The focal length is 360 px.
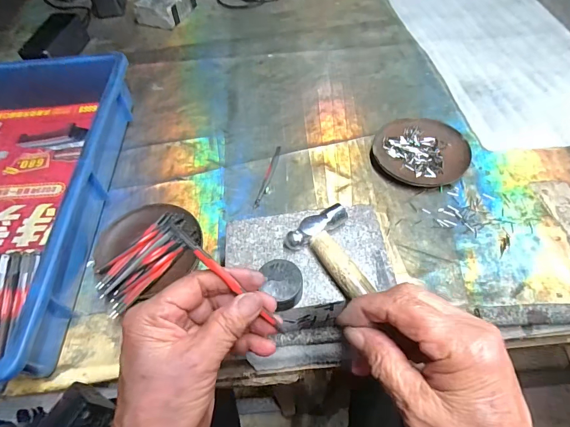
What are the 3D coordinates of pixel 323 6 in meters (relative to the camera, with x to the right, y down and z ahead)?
(0.076, -0.409, 0.699)

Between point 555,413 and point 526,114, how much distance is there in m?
0.675

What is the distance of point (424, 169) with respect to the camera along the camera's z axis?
1.448ft

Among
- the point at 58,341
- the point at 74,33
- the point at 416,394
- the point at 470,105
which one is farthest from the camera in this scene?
the point at 74,33

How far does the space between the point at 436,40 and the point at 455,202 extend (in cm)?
34.1

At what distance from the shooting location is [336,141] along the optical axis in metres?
0.475

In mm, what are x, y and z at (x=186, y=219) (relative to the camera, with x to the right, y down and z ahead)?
(-115, 6, 409)

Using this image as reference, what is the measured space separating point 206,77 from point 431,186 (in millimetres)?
389

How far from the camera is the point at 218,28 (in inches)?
26.13

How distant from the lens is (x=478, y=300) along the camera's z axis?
1.163 ft

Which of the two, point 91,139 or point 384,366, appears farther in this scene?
point 91,139

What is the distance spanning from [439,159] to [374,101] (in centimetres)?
14.3

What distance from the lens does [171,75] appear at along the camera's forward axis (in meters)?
0.587

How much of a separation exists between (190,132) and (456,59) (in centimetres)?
43.5

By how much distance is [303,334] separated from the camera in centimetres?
33.5

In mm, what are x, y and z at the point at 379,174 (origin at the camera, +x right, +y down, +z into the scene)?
(116, -49, 444)

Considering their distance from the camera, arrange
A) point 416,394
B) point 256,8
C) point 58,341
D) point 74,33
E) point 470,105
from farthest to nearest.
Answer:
point 256,8
point 74,33
point 470,105
point 58,341
point 416,394

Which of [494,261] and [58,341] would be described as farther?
[494,261]

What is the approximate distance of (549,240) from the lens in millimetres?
388

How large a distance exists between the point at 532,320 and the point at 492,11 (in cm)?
58.9

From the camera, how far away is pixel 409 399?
182 millimetres

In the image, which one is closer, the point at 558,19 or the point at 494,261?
the point at 494,261

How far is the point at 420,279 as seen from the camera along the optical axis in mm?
366
